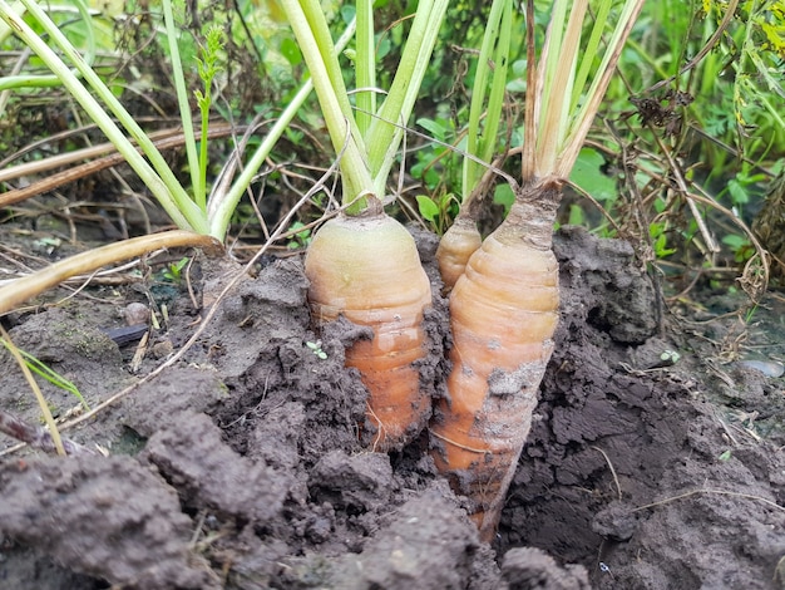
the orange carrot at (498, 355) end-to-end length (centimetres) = 15.5
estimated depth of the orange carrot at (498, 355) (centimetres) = 41.0
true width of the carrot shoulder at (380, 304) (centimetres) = 4.9
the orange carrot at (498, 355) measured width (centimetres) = 4.2
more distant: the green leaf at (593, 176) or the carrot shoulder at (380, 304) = green leaf
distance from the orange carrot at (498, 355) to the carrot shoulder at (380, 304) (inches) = 2.3
